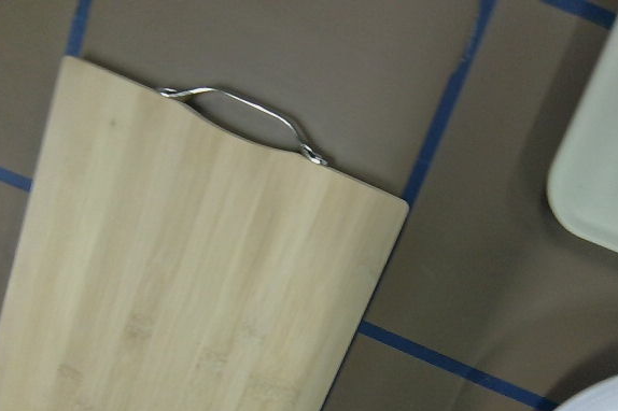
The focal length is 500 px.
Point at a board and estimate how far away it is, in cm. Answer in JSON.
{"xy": [197, 268], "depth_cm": 36.0}
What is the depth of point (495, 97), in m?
0.323
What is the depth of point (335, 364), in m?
0.365
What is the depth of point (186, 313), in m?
0.369
